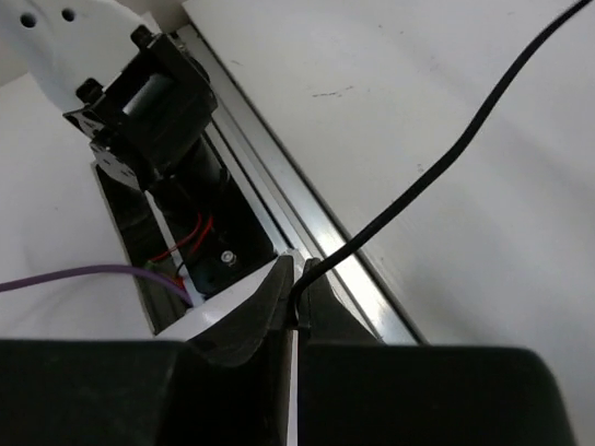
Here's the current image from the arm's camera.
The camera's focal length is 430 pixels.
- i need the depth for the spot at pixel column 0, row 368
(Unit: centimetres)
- 3.3 centimetres
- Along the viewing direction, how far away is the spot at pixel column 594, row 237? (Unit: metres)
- 0.297 metres
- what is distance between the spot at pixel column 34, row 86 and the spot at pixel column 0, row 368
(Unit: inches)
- 23.3 inches
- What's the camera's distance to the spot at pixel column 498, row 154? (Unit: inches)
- 13.6 inches
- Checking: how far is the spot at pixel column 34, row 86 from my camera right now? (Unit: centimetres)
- 51.8 centimetres
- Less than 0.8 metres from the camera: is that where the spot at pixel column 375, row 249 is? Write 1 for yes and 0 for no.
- 1
